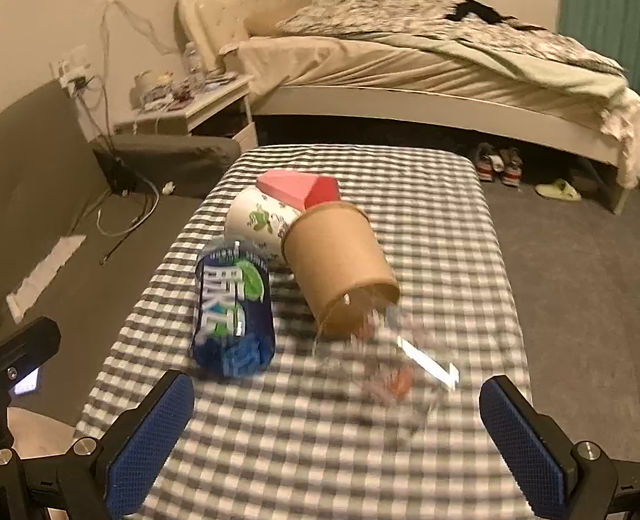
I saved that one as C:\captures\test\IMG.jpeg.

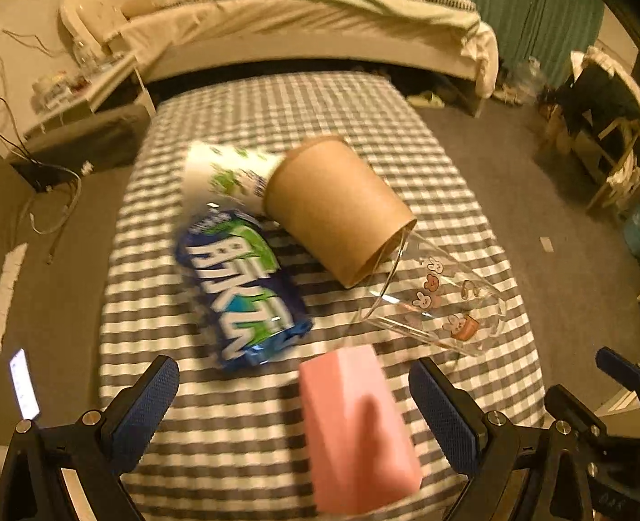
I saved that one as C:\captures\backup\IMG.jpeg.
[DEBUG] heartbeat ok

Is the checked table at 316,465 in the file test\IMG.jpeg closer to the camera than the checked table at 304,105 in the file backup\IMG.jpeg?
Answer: yep
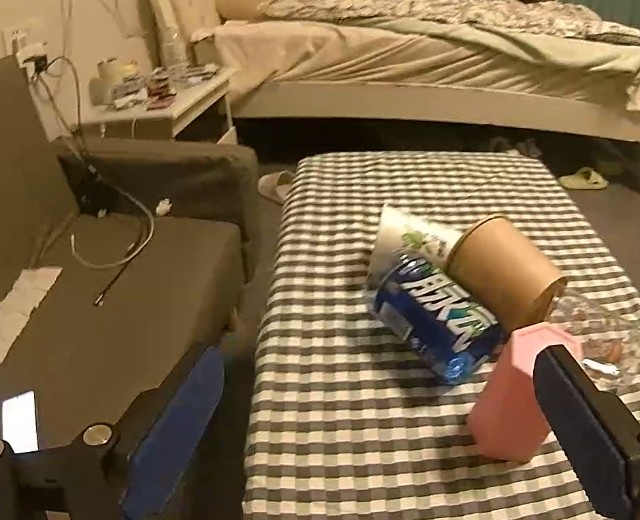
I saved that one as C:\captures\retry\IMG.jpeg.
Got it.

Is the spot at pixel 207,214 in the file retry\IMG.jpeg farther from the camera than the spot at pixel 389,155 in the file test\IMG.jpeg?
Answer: yep
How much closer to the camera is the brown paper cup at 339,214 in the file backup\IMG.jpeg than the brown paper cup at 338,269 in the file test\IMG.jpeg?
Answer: 8.3 centimetres
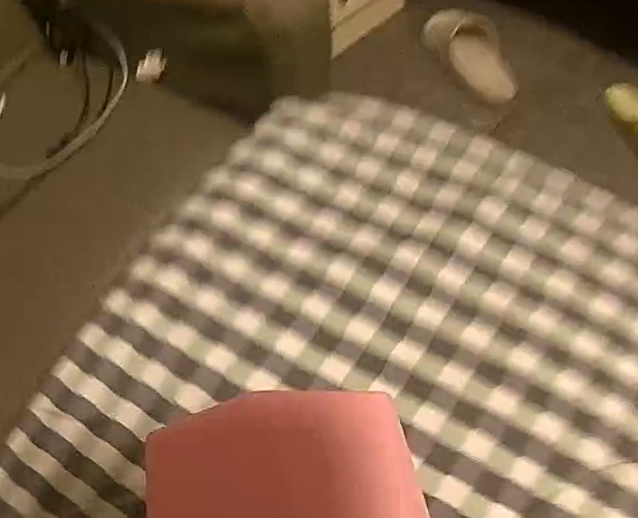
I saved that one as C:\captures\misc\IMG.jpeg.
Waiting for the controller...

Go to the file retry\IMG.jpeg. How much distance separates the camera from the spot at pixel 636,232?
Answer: 123.0 centimetres
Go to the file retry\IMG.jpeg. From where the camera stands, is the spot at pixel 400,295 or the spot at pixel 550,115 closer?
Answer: the spot at pixel 400,295
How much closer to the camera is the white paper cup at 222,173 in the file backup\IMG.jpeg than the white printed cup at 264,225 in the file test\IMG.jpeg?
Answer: 13.2 centimetres
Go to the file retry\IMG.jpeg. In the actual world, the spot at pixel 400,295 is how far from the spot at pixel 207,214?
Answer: 67.9 centimetres
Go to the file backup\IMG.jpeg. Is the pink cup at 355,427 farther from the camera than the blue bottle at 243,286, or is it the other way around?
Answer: the blue bottle
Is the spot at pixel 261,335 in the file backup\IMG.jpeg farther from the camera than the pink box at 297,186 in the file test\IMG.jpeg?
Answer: nope
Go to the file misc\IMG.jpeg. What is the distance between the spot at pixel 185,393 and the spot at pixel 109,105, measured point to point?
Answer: 53.0 centimetres
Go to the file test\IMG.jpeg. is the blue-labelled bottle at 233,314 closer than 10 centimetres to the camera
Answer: nope
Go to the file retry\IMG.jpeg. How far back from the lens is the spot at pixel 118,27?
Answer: 117.2 centimetres
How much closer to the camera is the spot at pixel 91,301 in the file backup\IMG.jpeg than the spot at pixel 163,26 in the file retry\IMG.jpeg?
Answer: 89.1 centimetres
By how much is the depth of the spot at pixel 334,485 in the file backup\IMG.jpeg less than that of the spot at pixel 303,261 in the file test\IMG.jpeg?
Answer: 16.5 centimetres
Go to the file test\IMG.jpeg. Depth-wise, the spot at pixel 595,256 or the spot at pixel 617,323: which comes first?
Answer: the spot at pixel 617,323
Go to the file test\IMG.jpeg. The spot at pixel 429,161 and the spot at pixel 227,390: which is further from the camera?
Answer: the spot at pixel 429,161
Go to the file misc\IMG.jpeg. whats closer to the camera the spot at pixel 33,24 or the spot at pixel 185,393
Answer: the spot at pixel 185,393
